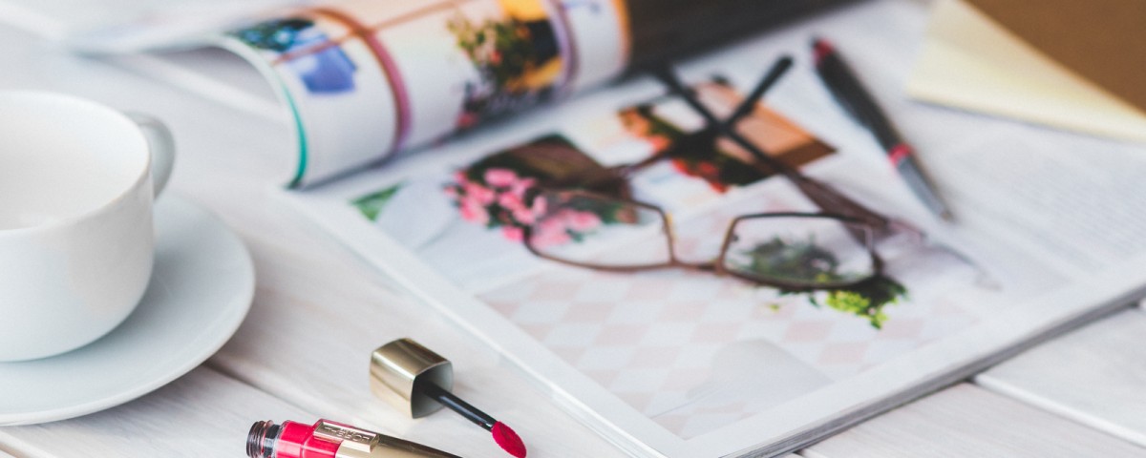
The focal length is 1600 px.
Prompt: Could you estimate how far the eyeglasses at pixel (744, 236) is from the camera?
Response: 0.59 m.

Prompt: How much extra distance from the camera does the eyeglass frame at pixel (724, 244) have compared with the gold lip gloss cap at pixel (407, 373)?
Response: 0.08 m.

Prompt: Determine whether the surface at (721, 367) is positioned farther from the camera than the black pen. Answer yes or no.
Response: No.

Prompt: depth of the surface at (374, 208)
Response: 0.60 m.

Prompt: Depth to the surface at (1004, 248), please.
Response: 0.61 m.

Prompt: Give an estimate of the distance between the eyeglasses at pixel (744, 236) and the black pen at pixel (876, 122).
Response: 0.12 m.

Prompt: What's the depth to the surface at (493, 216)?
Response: 0.60 m.

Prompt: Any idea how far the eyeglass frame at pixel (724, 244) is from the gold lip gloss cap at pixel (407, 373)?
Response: 0.14 m.

